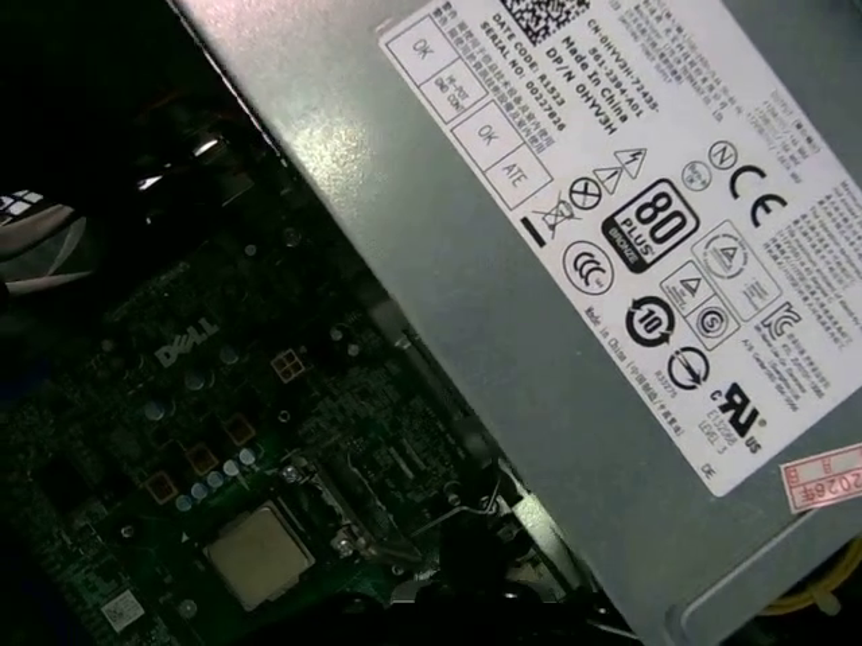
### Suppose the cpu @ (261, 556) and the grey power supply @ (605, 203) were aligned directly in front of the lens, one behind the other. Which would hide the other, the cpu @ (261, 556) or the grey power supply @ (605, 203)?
The grey power supply

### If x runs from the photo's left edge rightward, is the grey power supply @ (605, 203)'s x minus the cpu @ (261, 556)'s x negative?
No

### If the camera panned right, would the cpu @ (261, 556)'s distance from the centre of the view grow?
Yes

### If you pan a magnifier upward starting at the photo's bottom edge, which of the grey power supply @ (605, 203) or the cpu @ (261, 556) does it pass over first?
The cpu

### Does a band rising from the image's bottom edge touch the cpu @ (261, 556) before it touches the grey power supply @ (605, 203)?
Yes

